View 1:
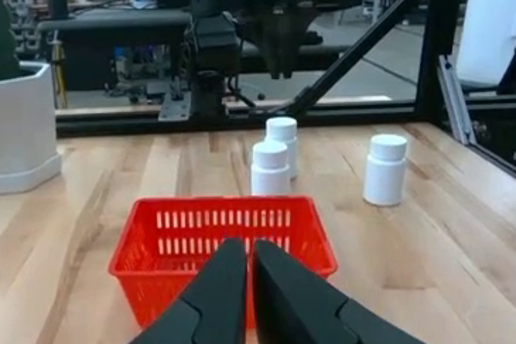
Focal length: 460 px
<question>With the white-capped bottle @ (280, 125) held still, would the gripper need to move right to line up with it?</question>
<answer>Yes.</answer>
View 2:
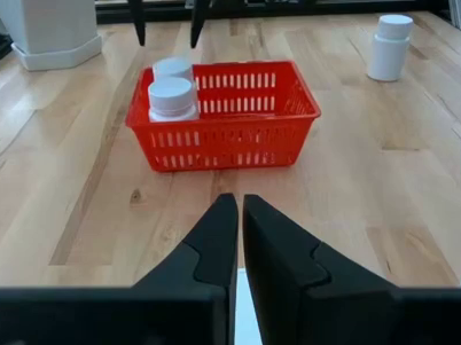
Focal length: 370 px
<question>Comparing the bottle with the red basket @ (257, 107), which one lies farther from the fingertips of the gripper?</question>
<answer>The bottle.</answer>
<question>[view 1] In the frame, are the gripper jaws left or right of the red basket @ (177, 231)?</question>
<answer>Right.</answer>
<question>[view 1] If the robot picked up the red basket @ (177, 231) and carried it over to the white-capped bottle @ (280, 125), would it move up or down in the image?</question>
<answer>Up.</answer>
